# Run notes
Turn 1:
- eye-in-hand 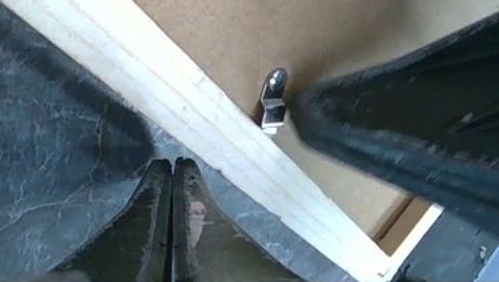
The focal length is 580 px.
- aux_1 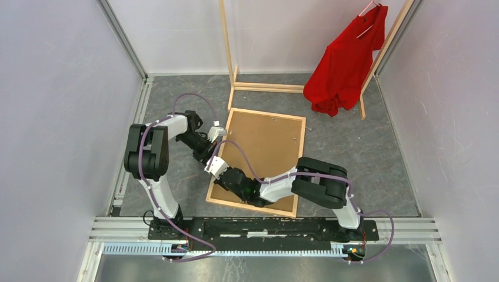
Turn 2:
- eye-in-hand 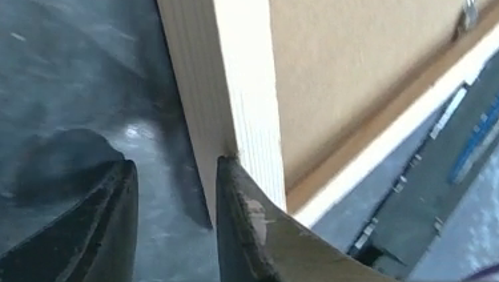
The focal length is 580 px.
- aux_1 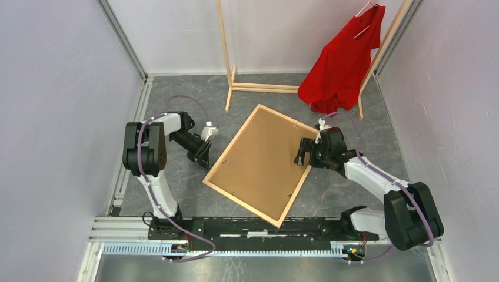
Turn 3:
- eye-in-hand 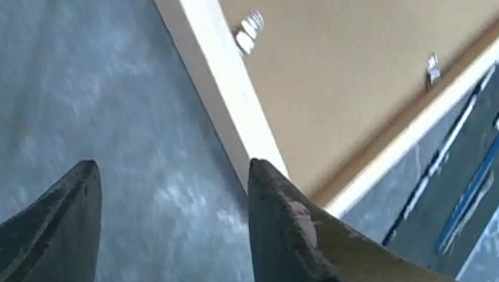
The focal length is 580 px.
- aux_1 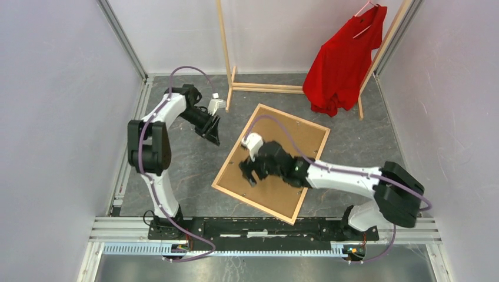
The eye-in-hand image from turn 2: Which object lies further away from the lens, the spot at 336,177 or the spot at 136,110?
spot at 336,177
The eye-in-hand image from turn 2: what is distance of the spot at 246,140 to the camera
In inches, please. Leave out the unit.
5.8
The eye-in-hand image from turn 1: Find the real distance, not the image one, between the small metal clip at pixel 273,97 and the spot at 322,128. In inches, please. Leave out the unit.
0.7
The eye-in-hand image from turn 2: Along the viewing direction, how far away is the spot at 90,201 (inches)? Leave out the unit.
4.3
